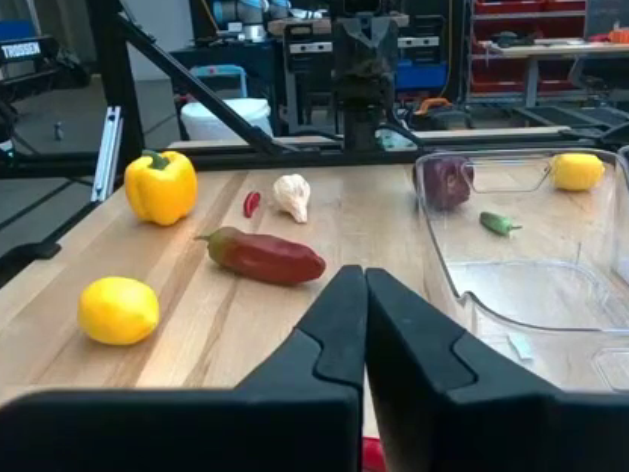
**If a pointer moved straight across the picture from right to left, would it pass the lemon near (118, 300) before the red pepper near (274, 260)?**
No

**Of the two sideways gaps around the lemon, is the gap to the left border the larger one?**
No

